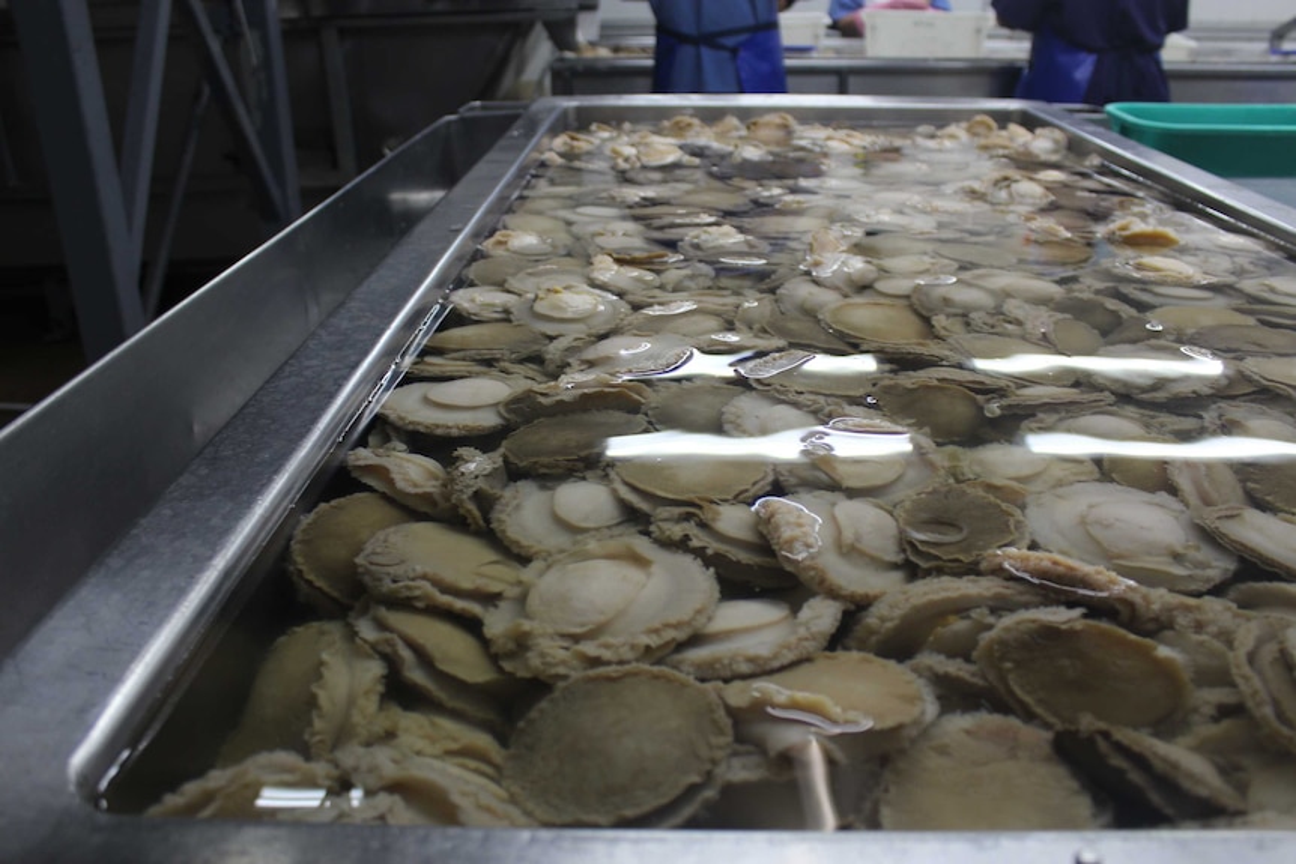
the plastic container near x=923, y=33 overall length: 0.46 metres
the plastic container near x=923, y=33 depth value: 4.82 metres
